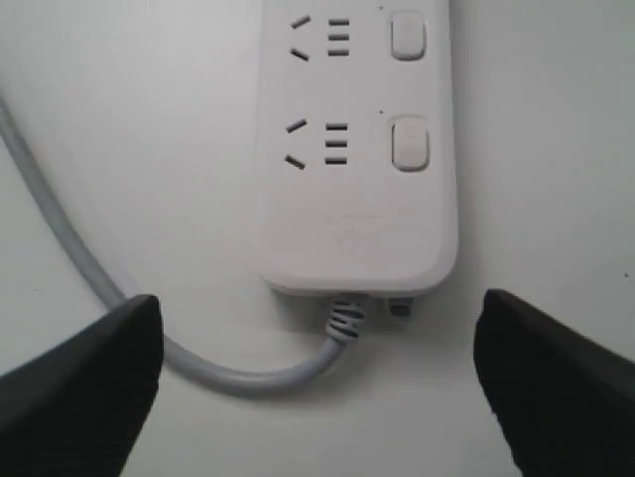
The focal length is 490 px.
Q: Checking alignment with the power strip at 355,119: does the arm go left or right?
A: right
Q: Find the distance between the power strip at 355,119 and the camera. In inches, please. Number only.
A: 6.3
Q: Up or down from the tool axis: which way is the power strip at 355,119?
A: up
